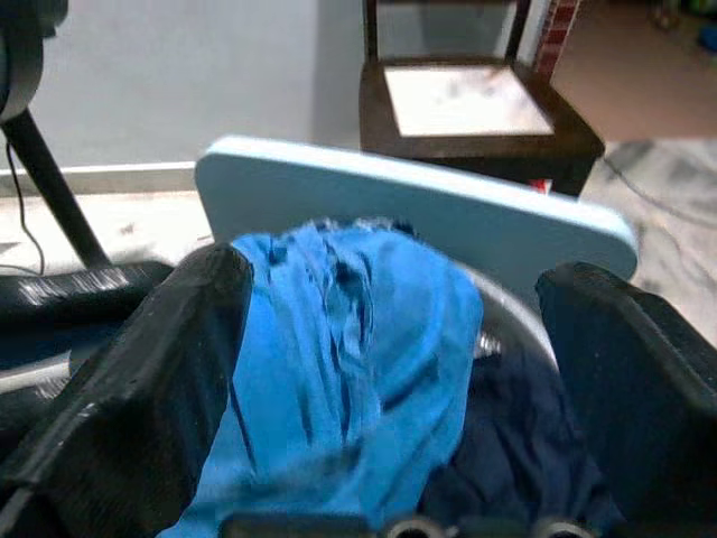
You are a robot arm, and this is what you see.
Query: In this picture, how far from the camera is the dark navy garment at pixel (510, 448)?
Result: I'd estimate 26.6 centimetres.
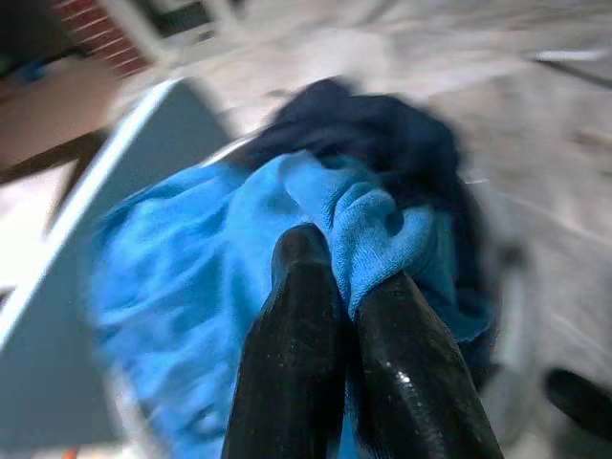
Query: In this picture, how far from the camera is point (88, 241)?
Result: I'd estimate 33.8 centimetres.
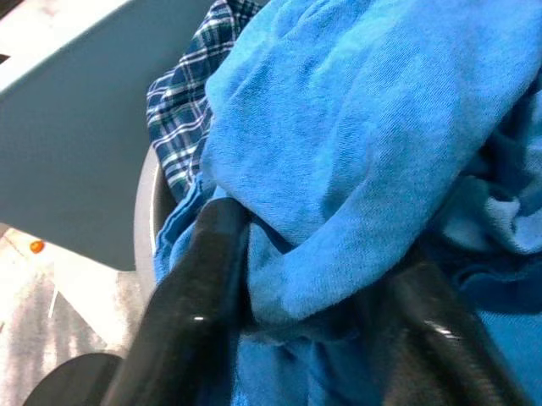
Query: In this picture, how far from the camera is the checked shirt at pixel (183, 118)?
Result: I'd estimate 20.7 centimetres.
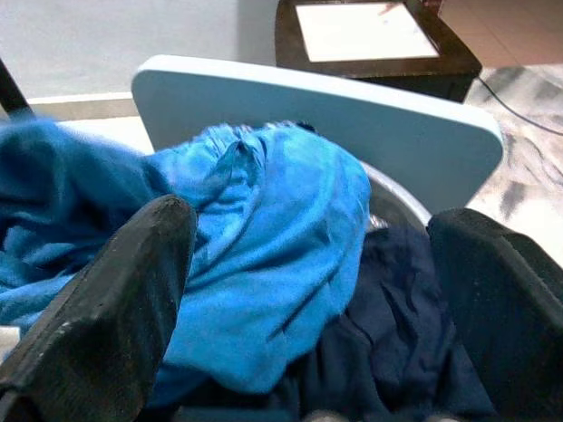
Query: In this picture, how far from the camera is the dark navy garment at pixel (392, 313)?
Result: I'd estimate 26.2 centimetres.
